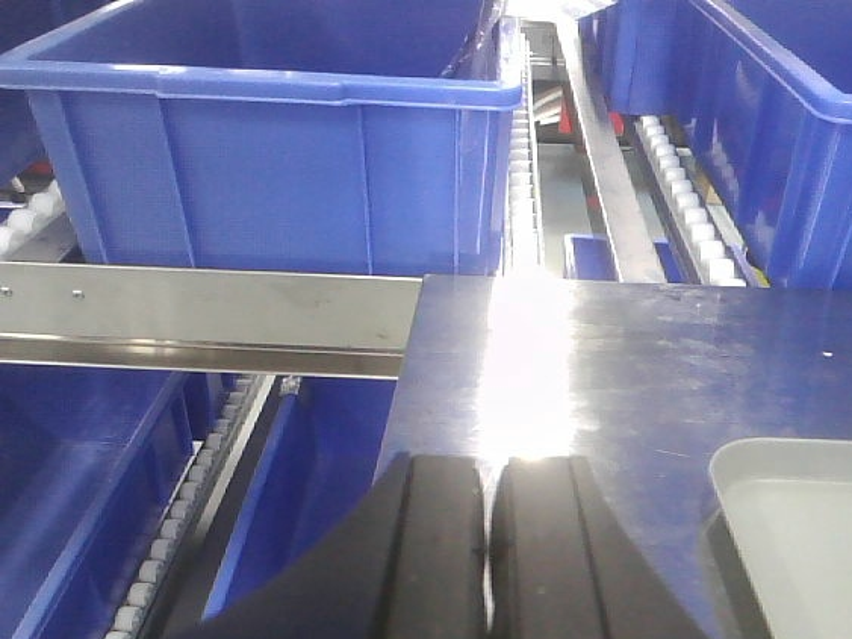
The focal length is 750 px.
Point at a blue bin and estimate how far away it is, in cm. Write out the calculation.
Pixel: (253, 135)
Edges: (44, 137), (509, 137)
Apparent span = 509 - 44 = 465 px
Physical span ≈ 31.8 cm
Distance = focal length * physical span / apparent span = 750 * 31.8 / 465 = 51.3 cm
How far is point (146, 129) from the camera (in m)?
0.507
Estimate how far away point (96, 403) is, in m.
1.160
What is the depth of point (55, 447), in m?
1.166
